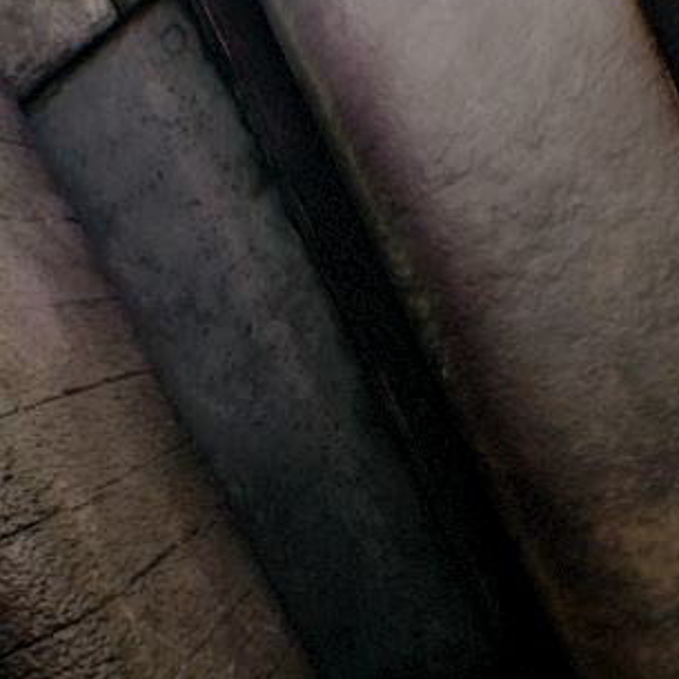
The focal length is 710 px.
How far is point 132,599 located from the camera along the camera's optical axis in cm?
267

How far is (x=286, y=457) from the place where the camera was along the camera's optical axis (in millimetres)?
4618

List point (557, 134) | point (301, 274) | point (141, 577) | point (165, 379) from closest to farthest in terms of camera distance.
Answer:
1. point (141, 577)
2. point (557, 134)
3. point (301, 274)
4. point (165, 379)

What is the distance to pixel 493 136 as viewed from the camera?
3.28 m

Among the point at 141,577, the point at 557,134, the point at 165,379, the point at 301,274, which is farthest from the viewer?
the point at 165,379

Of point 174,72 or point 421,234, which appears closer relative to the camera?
point 421,234

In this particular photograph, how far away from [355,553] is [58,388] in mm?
2409

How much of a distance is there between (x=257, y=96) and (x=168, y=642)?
2832 mm

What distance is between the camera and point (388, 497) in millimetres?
4465

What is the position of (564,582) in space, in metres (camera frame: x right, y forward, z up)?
(1.11, 3.40, -1.22)

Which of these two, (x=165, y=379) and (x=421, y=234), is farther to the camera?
(x=165, y=379)

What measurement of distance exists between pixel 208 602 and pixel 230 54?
9.32ft

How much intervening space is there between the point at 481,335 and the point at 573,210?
2.09 feet

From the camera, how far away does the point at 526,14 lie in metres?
3.20

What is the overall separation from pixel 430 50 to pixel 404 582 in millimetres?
3038

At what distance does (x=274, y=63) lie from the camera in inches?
159

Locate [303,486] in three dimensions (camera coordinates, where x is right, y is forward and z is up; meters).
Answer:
(-0.24, 4.60, -1.00)

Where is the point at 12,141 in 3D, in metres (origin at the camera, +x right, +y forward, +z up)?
(-1.52, 3.48, 0.88)

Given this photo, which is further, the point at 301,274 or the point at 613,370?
the point at 301,274

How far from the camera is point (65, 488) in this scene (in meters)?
2.66

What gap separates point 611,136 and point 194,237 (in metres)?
2.52

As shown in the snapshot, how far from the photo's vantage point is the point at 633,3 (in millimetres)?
3094

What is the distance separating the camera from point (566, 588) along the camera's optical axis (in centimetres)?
340
